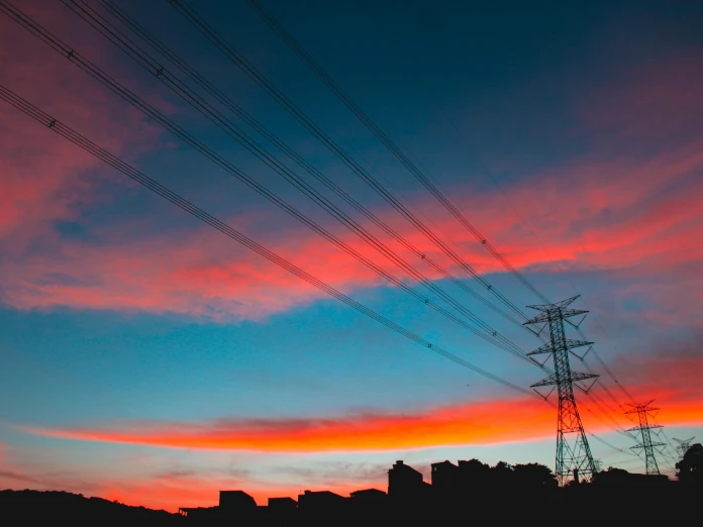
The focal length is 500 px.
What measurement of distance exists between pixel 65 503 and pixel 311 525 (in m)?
29.9

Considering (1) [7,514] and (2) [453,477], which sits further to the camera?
(2) [453,477]

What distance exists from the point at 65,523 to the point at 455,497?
42876mm

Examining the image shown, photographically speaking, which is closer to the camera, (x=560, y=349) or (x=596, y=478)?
(x=560, y=349)

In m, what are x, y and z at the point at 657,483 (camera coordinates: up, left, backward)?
(-26.06, -36.13, -59.20)

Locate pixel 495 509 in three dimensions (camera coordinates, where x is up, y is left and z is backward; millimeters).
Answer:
(-25972, -15149, -52520)

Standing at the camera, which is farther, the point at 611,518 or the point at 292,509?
the point at 292,509

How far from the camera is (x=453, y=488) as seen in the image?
58858mm

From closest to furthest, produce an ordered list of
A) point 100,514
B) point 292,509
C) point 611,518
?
point 611,518, point 100,514, point 292,509

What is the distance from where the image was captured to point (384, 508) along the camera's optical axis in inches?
2315

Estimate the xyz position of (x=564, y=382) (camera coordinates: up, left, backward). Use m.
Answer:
(-12.43, -22.14, -52.05)

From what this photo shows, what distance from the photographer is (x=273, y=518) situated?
216 feet

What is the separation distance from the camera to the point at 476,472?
68853 millimetres

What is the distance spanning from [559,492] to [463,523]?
13.3 metres

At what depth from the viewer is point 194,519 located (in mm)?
66285

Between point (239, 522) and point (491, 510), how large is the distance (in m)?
32.6

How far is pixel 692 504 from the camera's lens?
166 feet

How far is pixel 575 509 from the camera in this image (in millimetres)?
50418

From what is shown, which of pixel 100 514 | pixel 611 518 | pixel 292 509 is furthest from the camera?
pixel 292 509

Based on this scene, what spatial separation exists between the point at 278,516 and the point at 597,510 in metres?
39.7

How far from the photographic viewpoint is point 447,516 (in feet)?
174

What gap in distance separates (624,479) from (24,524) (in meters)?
71.6

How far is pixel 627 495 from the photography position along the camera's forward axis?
52743 millimetres
